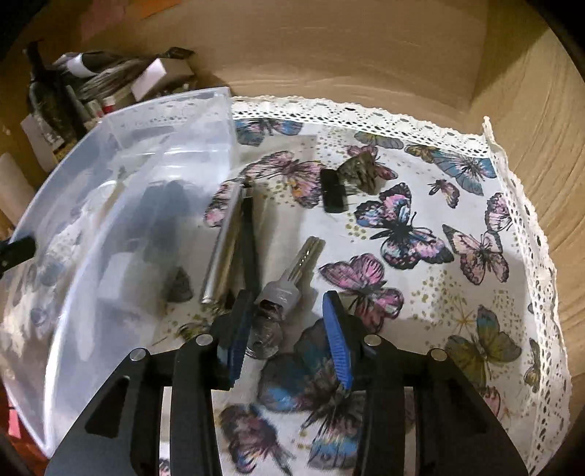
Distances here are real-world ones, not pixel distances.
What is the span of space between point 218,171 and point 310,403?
189 mm

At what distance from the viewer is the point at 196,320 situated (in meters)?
0.123

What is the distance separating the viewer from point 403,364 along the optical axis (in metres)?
0.063

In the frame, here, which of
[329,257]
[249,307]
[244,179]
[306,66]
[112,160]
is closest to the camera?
[249,307]

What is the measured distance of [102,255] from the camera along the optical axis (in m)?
0.073

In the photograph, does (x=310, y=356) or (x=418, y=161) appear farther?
(x=418, y=161)

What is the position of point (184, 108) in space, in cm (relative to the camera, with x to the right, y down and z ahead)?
(-8.9, -11.8, 15.8)

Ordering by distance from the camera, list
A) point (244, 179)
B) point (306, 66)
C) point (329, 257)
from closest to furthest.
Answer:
point (329, 257), point (244, 179), point (306, 66)

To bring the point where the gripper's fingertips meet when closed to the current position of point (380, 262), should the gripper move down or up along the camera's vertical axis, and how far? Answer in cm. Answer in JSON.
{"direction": "up", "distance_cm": 2.4}

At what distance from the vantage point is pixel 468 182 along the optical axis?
0.573 ft

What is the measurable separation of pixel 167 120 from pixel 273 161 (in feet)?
0.374

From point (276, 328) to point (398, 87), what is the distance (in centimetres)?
33.1

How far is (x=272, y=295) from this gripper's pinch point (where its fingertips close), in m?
0.014

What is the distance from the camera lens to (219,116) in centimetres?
14.9

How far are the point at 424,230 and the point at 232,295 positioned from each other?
0.476 ft

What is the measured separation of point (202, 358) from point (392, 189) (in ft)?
0.599

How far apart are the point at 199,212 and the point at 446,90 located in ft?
1.161

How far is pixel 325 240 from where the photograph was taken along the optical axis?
15.1 cm

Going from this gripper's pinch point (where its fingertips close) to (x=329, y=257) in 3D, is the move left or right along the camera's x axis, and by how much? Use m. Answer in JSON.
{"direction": "right", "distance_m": 0.026}

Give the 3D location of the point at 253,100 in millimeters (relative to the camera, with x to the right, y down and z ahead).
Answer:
(-39, -168, 227)

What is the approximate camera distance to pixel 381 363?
6.4 cm

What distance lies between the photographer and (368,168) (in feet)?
0.531

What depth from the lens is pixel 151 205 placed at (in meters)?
0.106

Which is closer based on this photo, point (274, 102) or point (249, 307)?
point (249, 307)

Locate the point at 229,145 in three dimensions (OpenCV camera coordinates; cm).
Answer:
(-5.1, -8.7, 18.5)

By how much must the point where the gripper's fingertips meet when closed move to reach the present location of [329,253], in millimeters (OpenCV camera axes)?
(27, -30, 17)
